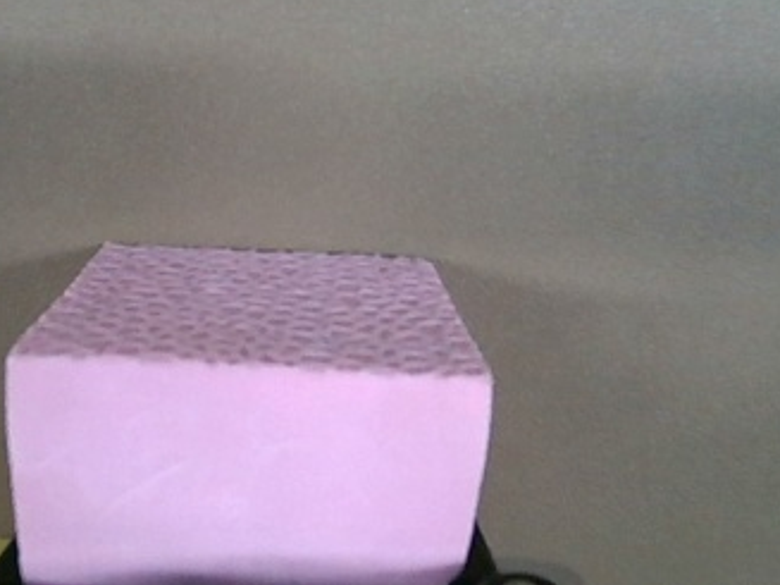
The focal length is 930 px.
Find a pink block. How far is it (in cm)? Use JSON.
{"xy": [251, 430], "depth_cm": 11.0}
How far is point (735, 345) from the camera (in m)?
0.180
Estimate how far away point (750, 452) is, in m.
0.184
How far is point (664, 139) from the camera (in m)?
0.172
